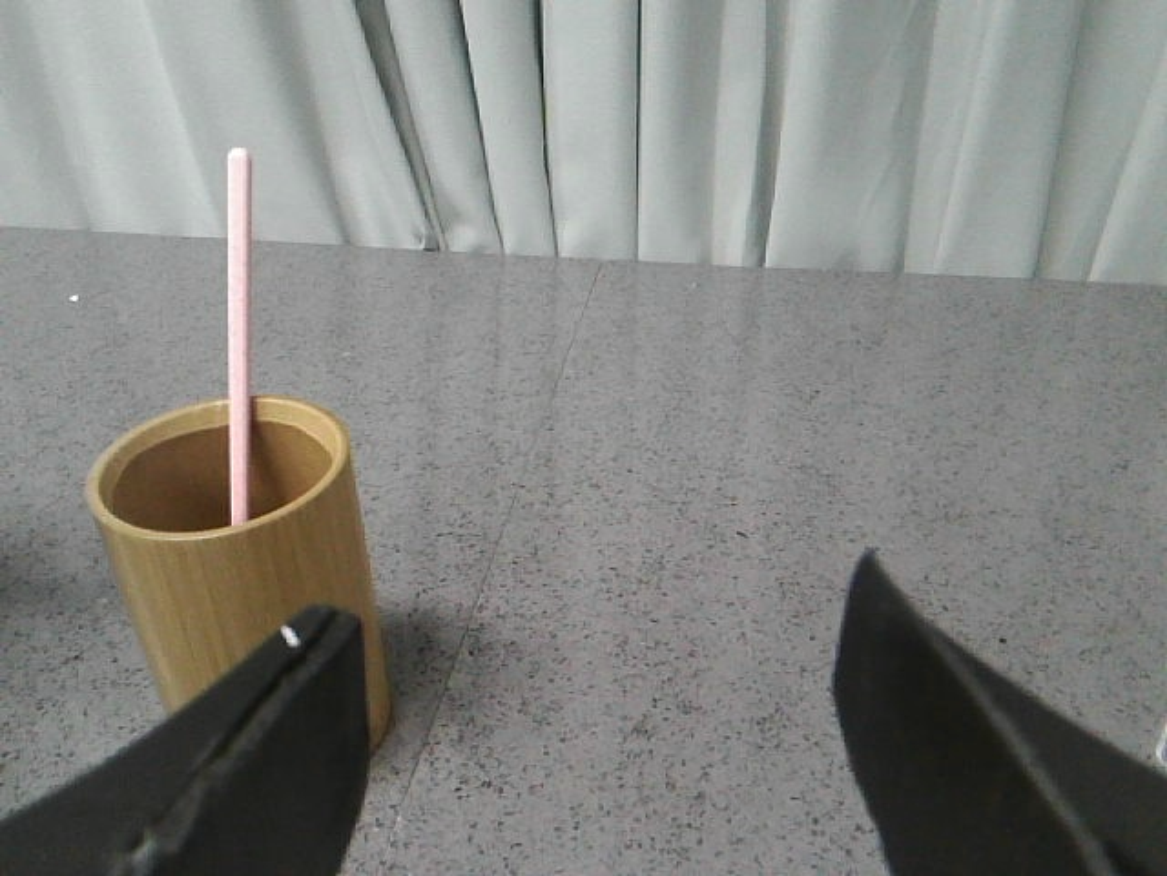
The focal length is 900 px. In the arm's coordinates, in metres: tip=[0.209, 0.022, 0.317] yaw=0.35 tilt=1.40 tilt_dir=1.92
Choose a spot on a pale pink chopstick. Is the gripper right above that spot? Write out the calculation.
Pale pink chopstick: at (237, 159)
Where the gripper would land: below the image
Error right in the image: about -0.111 m
Error up in the image: about 0.207 m
Image right, in the arm's axes = (cos(yaw), sin(yaw)) = (cos(0.35), sin(0.35)) = (0.939, 0.343)
Image up, in the arm's axes = (-sin(yaw), cos(yaw)) = (-0.343, 0.939)
Move = error right * image right + error up * image up = -0.111 * (0.939, 0.343) + 0.207 * (-0.343, 0.939) = (-0.175, 0.156) m
Target = tip + move = (0.209, 0.022) + (-0.175, 0.156) = (0.034, 0.178) m
Length of the move = sqrt((-0.175)^2 + 0.156^2) = 0.234 m
Lined up (within 0.02 m)? 0.234 >= 0.02, so no
